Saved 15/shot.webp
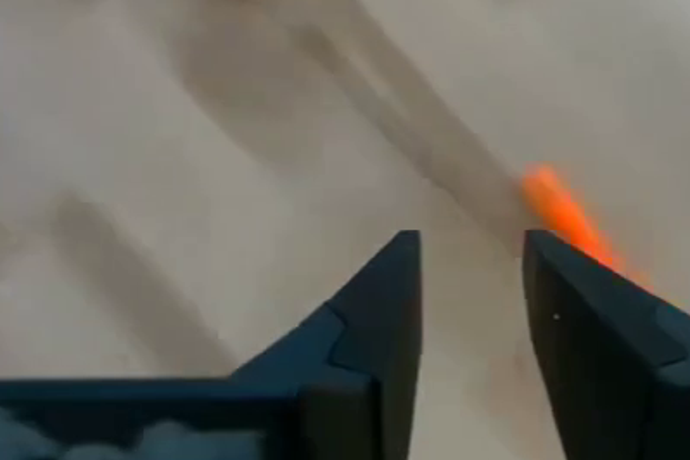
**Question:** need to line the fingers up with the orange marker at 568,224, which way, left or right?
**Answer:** Right

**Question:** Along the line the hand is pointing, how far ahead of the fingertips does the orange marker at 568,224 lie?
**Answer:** Approx. 2.4 inches

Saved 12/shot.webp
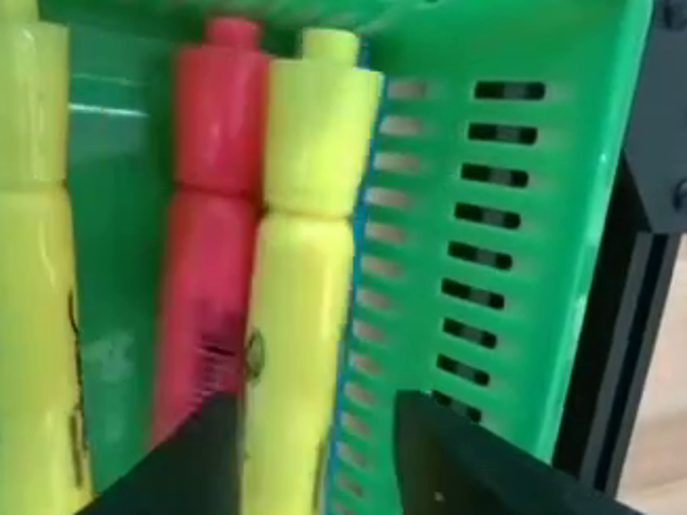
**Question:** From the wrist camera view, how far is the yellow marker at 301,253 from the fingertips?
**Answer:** Approx. 1.1 inches

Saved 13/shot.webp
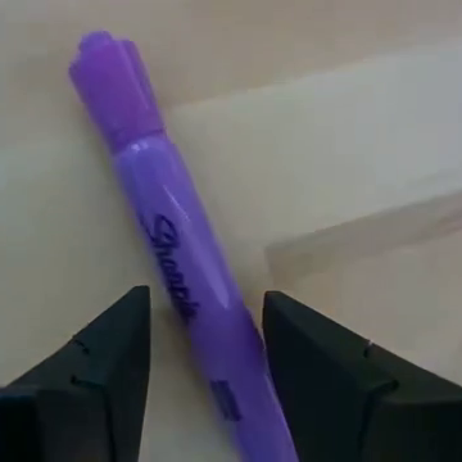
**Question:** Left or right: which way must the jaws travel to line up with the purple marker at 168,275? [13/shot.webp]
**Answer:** Left

